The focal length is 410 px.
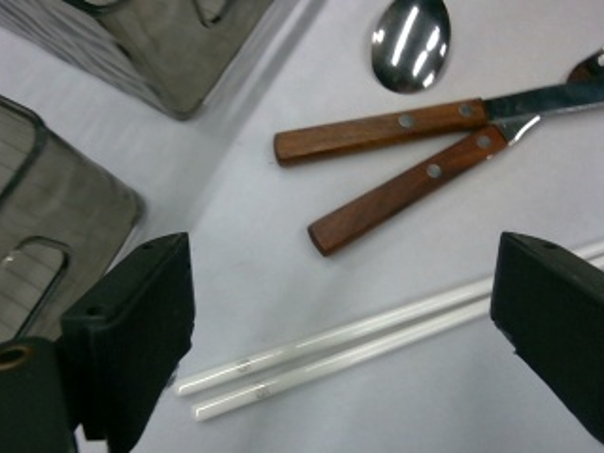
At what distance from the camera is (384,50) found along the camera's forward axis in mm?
201

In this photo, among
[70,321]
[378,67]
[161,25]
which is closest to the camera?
[70,321]

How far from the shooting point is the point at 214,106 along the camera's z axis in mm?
209

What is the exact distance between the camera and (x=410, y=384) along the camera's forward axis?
0.170 metres

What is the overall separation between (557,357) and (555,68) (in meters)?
0.174

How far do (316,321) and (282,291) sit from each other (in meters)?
0.020

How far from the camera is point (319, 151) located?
18.8cm

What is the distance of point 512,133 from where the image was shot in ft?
0.608

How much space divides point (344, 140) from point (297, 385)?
0.361ft

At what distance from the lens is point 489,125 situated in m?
0.185

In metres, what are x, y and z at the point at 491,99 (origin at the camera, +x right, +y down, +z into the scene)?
(0.088, -0.059, 0.187)

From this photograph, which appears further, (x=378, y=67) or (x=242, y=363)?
(x=378, y=67)

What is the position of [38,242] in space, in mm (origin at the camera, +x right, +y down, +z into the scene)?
(-90, 5, 141)

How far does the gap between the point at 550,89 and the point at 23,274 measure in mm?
230

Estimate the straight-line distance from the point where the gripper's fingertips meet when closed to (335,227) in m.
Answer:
0.066

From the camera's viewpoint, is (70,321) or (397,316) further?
(397,316)

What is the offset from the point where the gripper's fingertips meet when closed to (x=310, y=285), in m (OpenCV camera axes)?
(-0.008, 0.019, 0.070)

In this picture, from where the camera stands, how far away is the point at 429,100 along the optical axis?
19.9cm

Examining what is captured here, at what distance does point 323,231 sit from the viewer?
0.587 ft

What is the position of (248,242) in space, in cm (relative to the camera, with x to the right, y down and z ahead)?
(-2.5, 0.7, 19.0)

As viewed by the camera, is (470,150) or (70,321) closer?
(70,321)

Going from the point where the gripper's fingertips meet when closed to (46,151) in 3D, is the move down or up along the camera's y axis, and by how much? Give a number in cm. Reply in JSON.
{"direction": "up", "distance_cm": 3.1}

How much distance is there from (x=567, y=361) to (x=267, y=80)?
0.591 feet

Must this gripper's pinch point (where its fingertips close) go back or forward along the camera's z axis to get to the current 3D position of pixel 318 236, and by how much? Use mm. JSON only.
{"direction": "forward", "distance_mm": 65}

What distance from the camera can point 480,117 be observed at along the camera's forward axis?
0.184m

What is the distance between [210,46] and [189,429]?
0.169 meters

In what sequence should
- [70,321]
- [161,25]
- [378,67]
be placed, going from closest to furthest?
[70,321], [161,25], [378,67]
